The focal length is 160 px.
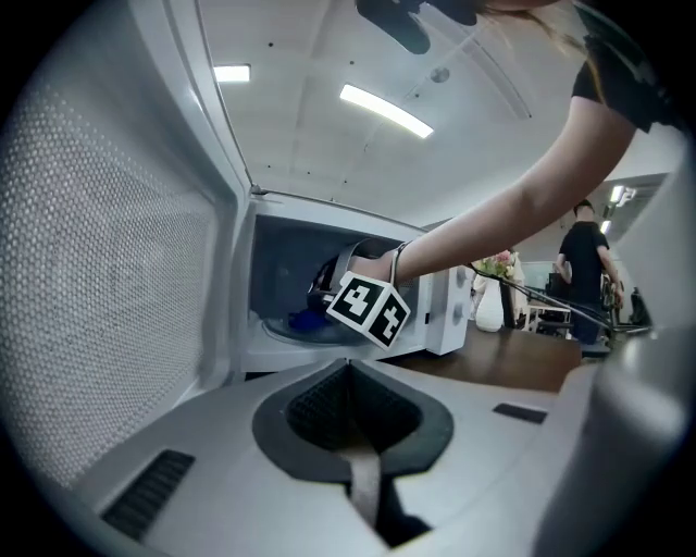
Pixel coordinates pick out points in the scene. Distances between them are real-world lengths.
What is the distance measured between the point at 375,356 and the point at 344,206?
0.246 metres

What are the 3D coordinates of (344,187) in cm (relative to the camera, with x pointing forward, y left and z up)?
(477.1, 10.6, 283.2)

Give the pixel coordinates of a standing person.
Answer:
(582, 262)

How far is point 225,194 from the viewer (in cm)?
11.0

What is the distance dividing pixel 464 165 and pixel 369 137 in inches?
78.68

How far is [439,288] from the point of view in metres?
0.296

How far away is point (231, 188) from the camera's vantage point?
110 mm

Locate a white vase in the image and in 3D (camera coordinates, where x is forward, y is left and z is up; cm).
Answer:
(489, 310), at (48.7, -52.3, -12.1)

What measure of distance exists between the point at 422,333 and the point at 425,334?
0.037 ft

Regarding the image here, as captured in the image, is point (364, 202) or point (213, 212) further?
point (364, 202)

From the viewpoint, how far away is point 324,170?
4.076m

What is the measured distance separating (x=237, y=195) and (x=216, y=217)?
0.096 feet

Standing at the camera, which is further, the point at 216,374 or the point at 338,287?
the point at 338,287

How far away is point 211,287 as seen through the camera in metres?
0.116

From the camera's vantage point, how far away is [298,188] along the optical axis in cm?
455.8

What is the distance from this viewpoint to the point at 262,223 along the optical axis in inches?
7.99

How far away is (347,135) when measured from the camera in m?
2.819

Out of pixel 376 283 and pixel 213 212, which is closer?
pixel 213 212

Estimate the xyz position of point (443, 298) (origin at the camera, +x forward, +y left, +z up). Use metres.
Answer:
(0.290, -0.185, -0.040)
